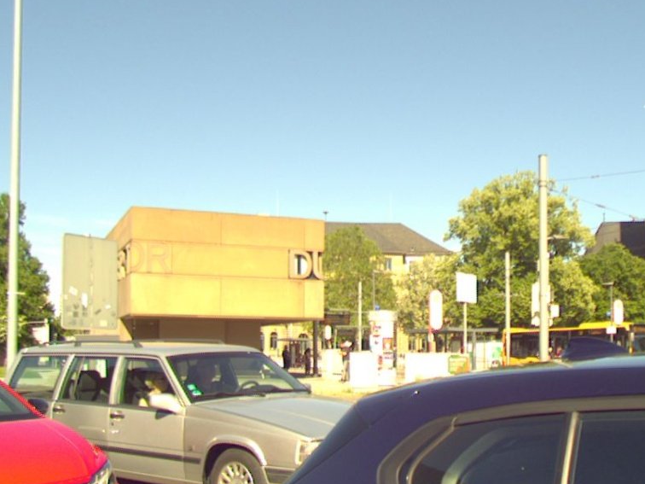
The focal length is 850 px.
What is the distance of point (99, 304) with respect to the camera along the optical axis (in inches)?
602

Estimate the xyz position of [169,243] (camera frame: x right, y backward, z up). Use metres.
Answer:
(-6.84, -38.62, -0.12)

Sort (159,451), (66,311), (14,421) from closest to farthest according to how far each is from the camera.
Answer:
1. (14,421)
2. (159,451)
3. (66,311)

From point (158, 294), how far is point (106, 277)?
75.6 ft

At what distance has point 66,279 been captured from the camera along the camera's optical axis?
14.8 metres

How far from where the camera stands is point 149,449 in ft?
23.8

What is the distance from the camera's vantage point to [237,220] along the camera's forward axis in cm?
3987

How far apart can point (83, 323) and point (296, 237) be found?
85.4ft

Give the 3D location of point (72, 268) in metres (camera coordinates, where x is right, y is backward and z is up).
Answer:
(-4.30, -14.86, -0.46)

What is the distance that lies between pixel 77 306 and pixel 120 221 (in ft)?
88.5

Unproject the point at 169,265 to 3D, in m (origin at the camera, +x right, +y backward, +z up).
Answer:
(-6.82, -38.50, -1.06)

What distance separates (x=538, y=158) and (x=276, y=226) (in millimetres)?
17029

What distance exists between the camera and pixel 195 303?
38684 millimetres

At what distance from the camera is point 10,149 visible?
16.8 meters

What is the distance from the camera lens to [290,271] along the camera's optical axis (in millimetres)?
40432

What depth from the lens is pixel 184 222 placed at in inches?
1534

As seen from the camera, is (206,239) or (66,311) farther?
(206,239)

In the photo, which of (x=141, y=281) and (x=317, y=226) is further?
(x=317, y=226)

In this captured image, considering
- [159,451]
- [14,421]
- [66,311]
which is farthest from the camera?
[66,311]

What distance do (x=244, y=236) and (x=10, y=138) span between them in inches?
915

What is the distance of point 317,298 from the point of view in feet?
134

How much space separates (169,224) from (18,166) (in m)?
22.0
